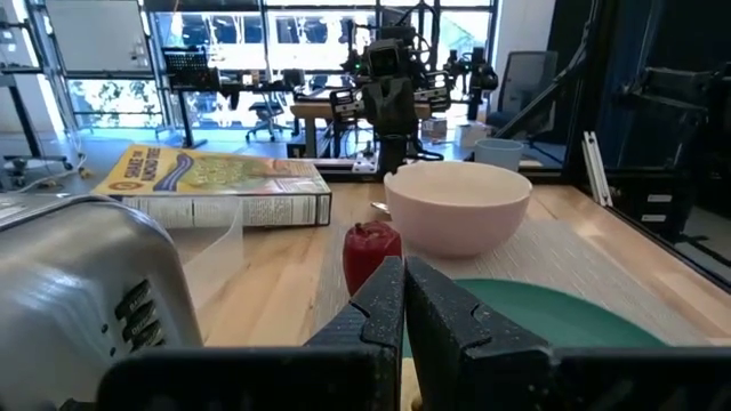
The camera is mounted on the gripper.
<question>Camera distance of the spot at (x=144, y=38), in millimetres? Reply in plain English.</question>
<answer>The spot at (x=144, y=38) is at a depth of 4142 millimetres.</answer>
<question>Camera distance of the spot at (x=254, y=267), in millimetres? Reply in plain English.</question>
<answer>The spot at (x=254, y=267) is at a depth of 447 millimetres.</answer>
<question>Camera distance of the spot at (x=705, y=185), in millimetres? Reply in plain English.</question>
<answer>The spot at (x=705, y=185) is at a depth of 727 millimetres.</answer>
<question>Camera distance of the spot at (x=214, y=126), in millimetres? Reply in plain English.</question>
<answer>The spot at (x=214, y=126) is at a depth of 4503 millimetres.</answer>
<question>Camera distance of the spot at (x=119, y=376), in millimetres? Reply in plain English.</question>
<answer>The spot at (x=119, y=376) is at a depth of 36 millimetres.</answer>
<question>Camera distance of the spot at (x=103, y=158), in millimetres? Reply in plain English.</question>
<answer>The spot at (x=103, y=158) is at a depth of 3865 millimetres.</answer>
